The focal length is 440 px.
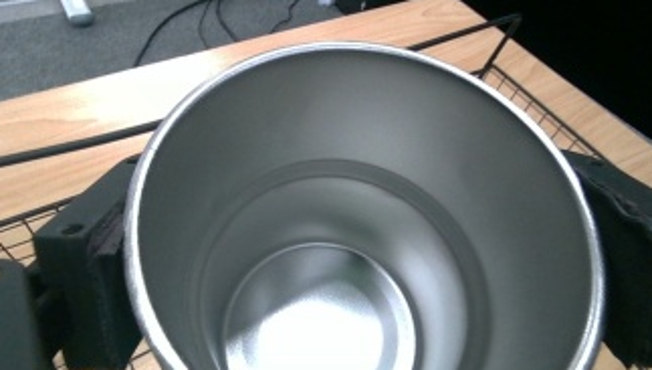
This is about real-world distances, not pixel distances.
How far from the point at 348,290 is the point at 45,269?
0.231 ft

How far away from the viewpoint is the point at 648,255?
6.8cm

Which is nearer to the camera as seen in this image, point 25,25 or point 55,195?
point 55,195

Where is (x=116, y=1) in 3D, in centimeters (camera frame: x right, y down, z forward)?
(-72.4, -63.4, 150.2)

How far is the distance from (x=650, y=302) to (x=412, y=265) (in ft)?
0.169

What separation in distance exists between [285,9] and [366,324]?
1658mm

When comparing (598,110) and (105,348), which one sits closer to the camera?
(105,348)

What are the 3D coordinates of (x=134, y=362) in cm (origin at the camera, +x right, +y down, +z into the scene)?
(-9.9, 9.2, 22.7)

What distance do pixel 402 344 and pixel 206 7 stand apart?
1.653m

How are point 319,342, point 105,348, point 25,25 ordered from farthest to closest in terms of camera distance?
point 25,25, point 319,342, point 105,348

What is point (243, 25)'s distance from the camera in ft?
4.966

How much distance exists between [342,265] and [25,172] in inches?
10.40

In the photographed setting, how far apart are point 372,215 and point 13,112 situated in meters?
0.318

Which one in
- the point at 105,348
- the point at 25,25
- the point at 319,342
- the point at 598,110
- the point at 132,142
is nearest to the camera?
the point at 105,348

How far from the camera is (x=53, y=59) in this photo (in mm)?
1283

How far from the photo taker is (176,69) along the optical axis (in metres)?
0.367

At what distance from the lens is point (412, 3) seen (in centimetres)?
49.8

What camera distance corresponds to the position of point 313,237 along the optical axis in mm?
116

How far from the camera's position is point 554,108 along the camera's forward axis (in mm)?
414

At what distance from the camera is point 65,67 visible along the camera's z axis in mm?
1272

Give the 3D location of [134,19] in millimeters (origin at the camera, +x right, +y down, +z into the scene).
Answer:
(-641, -553, 1456)

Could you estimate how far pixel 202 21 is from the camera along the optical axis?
150.0cm

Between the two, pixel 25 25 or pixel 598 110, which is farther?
pixel 25 25
